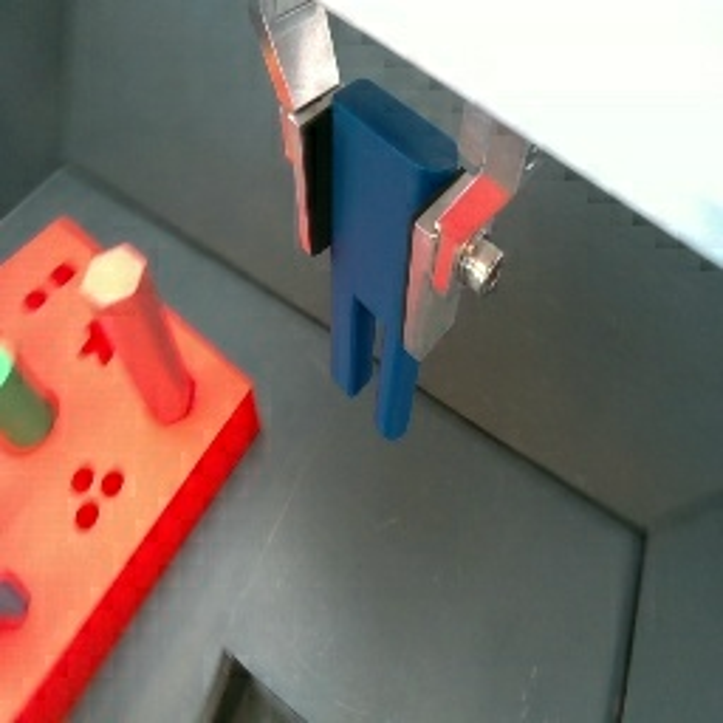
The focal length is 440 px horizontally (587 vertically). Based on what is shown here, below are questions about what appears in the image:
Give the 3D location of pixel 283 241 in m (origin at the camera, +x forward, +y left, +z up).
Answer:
(0.410, 0.064, 0.084)

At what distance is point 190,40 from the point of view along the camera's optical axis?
41.6 cm

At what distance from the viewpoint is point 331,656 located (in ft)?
0.973

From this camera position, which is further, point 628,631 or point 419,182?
point 628,631

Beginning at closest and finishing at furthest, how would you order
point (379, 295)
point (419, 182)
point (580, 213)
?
point (419, 182) → point (379, 295) → point (580, 213)

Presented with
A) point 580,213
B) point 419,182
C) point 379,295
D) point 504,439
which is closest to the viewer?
point 419,182

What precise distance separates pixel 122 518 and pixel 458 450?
0.251 metres

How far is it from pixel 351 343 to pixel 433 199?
2.57 inches

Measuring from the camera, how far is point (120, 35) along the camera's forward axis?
443 mm

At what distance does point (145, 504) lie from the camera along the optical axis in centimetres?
28.5

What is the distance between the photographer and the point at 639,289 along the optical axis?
1.026 feet

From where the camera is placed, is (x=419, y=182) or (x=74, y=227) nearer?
(x=419, y=182)

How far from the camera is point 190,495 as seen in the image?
1.012ft

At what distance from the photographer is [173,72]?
42.7cm

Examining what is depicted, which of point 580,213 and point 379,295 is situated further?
point 580,213

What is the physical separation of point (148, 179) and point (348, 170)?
0.404 metres

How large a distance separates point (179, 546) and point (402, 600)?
16.5 centimetres

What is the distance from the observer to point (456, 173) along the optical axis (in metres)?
0.109

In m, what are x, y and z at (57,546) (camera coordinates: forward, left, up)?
(0.272, 0.184, -0.087)

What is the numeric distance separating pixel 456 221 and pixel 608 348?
27.8 cm

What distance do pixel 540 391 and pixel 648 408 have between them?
0.242 ft

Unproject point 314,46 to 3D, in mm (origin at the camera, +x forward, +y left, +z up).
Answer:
(117, 10, 63)

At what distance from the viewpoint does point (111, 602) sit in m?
0.273
